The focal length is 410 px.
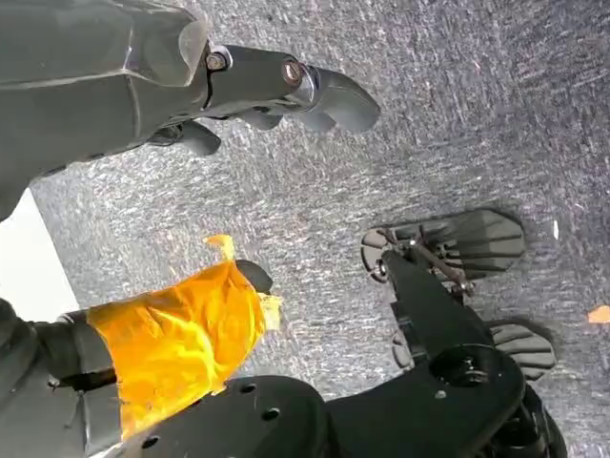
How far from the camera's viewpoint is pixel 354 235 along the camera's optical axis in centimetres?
71.9

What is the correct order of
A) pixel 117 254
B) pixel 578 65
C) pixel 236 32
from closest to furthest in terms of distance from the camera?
pixel 578 65 < pixel 236 32 < pixel 117 254

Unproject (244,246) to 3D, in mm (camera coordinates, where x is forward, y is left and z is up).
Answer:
(845, 128, -37)

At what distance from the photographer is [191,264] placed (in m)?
0.938

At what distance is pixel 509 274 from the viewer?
615mm

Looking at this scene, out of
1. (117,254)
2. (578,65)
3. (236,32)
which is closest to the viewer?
(578,65)

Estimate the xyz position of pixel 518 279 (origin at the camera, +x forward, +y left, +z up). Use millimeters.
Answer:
(612, -308, -73)

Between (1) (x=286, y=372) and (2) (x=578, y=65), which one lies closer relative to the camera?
(2) (x=578, y=65)

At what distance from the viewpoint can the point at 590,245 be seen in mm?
554

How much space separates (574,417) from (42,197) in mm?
1362

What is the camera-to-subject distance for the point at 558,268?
58.3cm

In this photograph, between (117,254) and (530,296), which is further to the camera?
(117,254)

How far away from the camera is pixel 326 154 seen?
27.49 inches

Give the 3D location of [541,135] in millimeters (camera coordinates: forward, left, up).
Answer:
(541, -300, 120)

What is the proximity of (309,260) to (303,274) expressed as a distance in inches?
1.34

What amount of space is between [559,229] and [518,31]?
0.258m

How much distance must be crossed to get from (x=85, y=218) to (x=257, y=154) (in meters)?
0.627

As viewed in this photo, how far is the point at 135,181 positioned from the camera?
3.097ft

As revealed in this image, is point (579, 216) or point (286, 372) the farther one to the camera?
point (286, 372)

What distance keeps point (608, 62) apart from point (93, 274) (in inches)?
48.18

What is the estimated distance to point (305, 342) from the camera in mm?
858

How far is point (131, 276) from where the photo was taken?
1.071 meters

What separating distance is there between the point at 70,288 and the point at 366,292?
100.4cm
